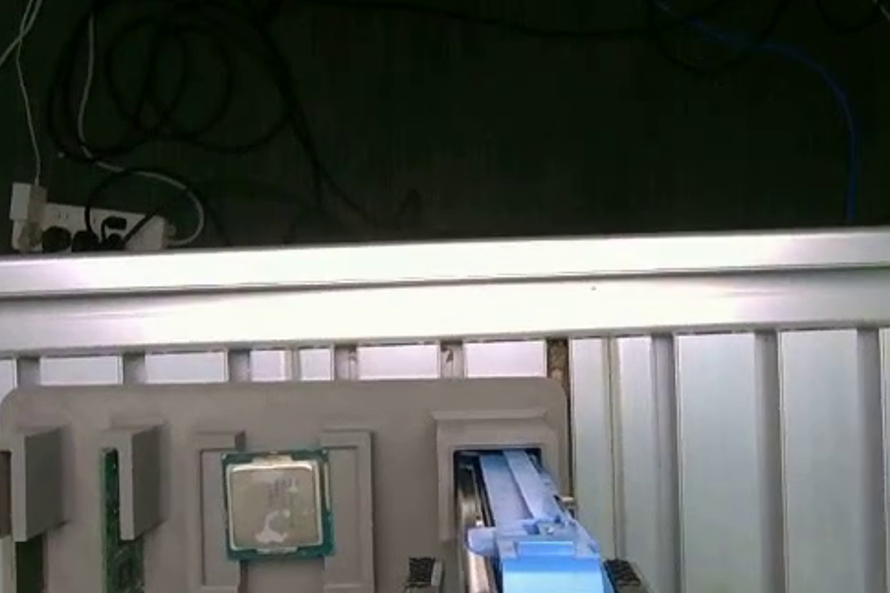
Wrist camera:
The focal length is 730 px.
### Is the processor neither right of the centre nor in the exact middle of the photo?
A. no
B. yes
B.

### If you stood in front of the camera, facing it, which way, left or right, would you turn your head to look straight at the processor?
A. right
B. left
A.

